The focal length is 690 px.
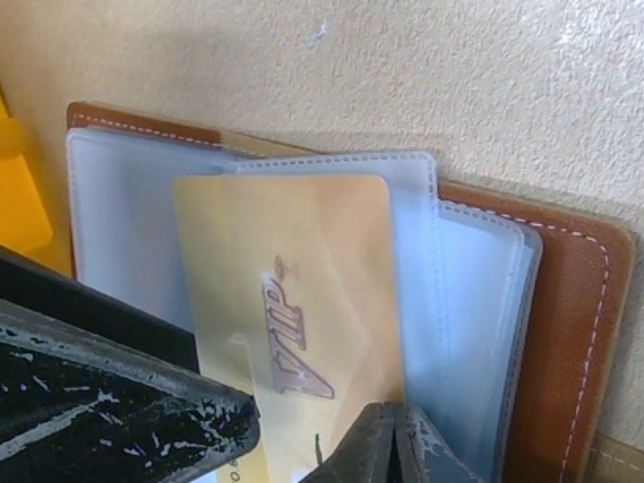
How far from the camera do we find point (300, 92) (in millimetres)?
155

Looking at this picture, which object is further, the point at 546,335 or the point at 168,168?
the point at 168,168

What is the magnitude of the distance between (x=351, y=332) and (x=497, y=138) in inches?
2.04

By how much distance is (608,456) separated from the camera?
0.12 metres

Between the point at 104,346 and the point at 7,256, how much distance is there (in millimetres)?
40

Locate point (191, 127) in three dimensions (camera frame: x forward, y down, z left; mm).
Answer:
(178, -28, 32)

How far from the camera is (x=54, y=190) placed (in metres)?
0.23

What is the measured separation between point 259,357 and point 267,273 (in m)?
0.02

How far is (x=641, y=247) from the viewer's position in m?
0.11

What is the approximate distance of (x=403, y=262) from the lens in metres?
0.14

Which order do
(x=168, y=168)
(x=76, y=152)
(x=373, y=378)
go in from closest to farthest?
(x=373, y=378), (x=168, y=168), (x=76, y=152)

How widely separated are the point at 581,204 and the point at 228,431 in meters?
0.08

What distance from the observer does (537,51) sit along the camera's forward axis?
11.9 cm

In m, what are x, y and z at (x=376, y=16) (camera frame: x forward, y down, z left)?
(0.139, -0.044, -0.011)

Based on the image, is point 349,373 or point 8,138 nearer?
point 349,373

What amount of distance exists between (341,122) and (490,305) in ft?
0.17

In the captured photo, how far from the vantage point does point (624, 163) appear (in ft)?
0.37

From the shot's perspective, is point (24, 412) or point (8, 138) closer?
point (24, 412)

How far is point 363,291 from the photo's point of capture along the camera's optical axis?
145 millimetres

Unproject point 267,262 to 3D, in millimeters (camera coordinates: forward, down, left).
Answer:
(159, 5, 12)

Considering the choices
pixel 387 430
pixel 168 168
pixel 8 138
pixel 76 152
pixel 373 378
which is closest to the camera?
pixel 387 430

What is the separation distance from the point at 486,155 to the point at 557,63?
21 mm

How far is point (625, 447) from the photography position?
0.392ft
